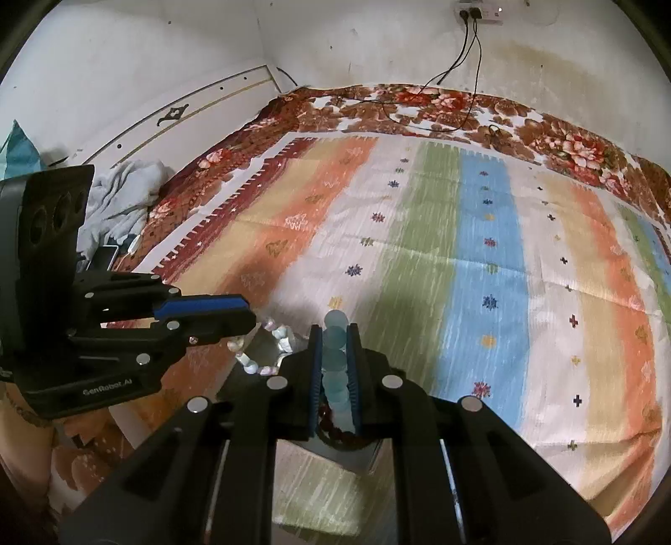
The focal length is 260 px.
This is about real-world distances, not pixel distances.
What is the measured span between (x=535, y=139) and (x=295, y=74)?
1094mm

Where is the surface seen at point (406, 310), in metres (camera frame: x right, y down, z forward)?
(0.086, 0.048, 0.304)

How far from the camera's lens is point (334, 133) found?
2.317 ft

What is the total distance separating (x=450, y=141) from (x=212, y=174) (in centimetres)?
67.1

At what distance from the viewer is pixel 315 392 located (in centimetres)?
7.9

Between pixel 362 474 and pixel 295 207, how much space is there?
0.436 m

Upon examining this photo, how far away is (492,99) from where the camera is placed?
0.668 meters

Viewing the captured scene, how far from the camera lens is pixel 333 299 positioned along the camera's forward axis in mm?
326

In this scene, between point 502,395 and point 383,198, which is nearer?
point 502,395

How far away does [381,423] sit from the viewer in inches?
2.60

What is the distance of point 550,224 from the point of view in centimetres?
35.7

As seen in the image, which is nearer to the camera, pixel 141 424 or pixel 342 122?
pixel 141 424

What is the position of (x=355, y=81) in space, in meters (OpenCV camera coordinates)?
(0.089, -0.847, 0.920)

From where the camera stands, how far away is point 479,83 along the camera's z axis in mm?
678

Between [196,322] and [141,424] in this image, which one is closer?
[196,322]

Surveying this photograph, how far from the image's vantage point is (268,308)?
0.325 metres

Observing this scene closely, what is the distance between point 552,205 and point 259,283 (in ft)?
1.950
